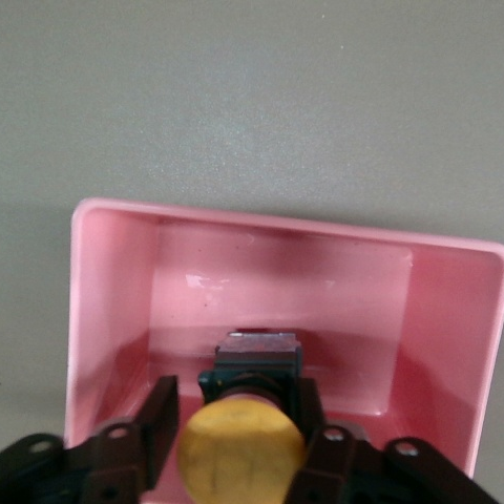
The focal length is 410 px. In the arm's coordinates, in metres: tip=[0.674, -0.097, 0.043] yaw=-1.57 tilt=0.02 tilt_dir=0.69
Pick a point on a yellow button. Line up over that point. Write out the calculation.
Yellow button: pixel (243, 449)
Spot straight below the gripper: (239, 401)
Offset right in the picture ≈ 0.005 m
Offset up in the picture ≈ 0.010 m (measured parallel to the ground, though from here the point appears below the landing spot)
Picture right, in the arm's axes = (cos(yaw), sin(yaw)) = (cos(-1.57), sin(-1.57)) = (0.001, -1.000)
Picture up, in the arm's axes = (-sin(yaw), cos(yaw)) = (1.000, 0.001)
Move = offset right · picture right + offset up · picture up = 0.005 · (0.001, -1.000) + 0.010 · (1.000, 0.001) = (0.010, -0.005) m
Goal = tip + move = (0.674, -0.097) + (0.010, -0.005) = (0.684, -0.102) m
Distance to move = √(0.010² + (-0.005)²) = 0.011 m
Lined up already (within 0.02 m)? 0.011 < 0.02, so yes
